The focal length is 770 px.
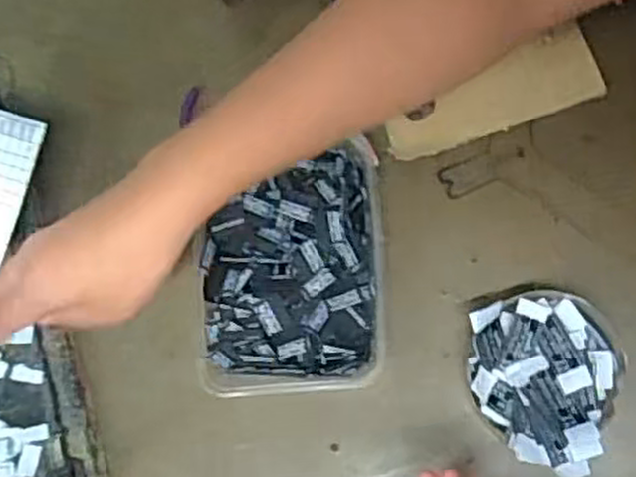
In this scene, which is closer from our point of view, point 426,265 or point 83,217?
point 83,217

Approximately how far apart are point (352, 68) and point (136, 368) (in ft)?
0.857

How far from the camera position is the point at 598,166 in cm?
53.6

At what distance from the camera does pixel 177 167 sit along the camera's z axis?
1.327ft

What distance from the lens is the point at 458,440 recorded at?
19.47 inches

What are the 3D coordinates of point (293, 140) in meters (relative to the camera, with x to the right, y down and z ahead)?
(-0.011, -0.049, 0.401)

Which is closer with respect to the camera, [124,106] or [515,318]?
[515,318]

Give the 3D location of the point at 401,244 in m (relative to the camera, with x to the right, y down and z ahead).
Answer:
(0.059, 0.004, 0.532)

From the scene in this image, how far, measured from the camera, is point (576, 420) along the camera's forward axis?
1.454 feet

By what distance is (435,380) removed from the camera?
20.03 inches

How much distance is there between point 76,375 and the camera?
0.526 m

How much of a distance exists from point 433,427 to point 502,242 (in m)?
0.136

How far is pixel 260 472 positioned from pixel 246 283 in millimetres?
123

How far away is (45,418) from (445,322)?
267 millimetres

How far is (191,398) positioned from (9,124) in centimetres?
20.2

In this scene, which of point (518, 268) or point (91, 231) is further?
point (518, 268)

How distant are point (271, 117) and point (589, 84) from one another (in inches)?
10.77

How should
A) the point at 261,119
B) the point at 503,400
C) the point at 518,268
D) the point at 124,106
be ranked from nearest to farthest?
the point at 261,119, the point at 503,400, the point at 518,268, the point at 124,106

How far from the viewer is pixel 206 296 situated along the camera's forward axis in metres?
0.510

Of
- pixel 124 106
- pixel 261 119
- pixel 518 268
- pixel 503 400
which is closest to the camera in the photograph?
pixel 261 119

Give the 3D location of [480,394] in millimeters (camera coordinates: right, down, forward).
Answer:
(103, 99, 474)

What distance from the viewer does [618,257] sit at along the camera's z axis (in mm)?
517

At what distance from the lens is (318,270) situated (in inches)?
19.93
